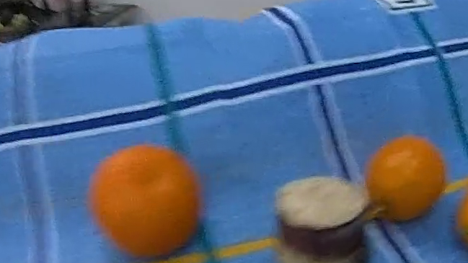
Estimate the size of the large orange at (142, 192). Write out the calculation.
Real size: about 4.8 cm
Opposite edges: (117, 152), (177, 248)
Size in the image = sqrt((177 - 117)^2 + (248 - 152)^2) = 113 px
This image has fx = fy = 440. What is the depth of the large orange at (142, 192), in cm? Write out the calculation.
Depth = focal length * real size / size in the image = 440 * 4.8 / 113 = 18.7 cm
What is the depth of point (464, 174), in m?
0.23
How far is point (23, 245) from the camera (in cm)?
18.5
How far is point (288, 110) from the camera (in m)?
0.22
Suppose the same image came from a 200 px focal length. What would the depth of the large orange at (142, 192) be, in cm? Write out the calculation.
Depth = focal length * real size / size in the image = 200 * 4.8 / 113 = 8.5 cm
